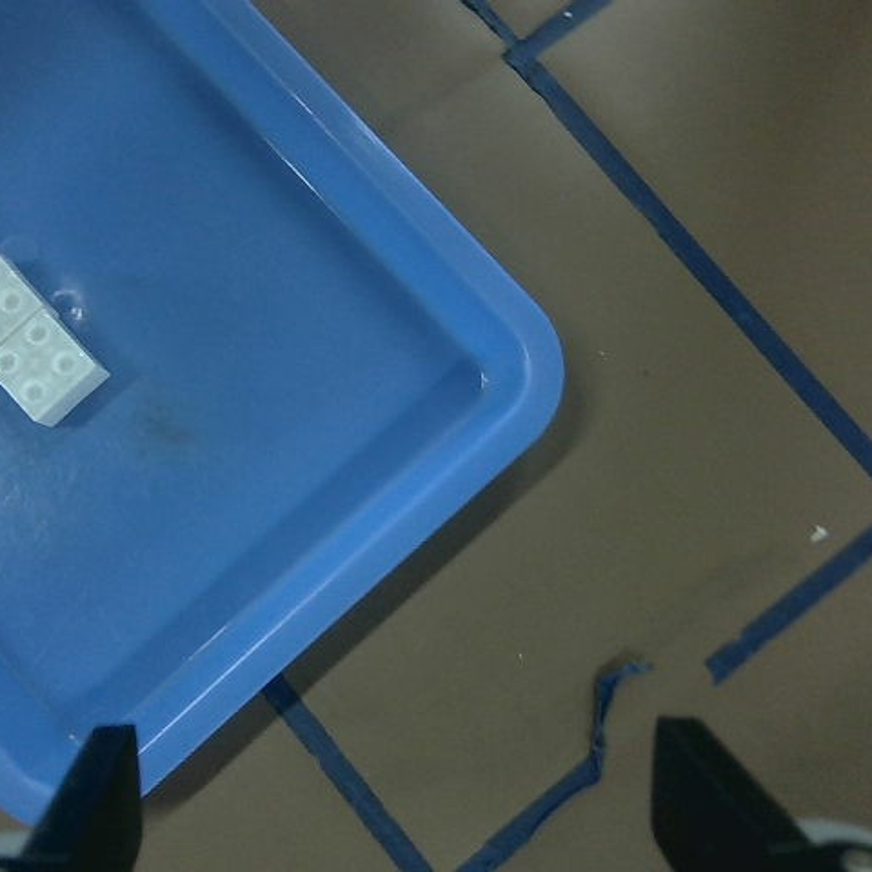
### my fingertips and the blue tray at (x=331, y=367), less than 10 cm apart? Answer yes or no.
no

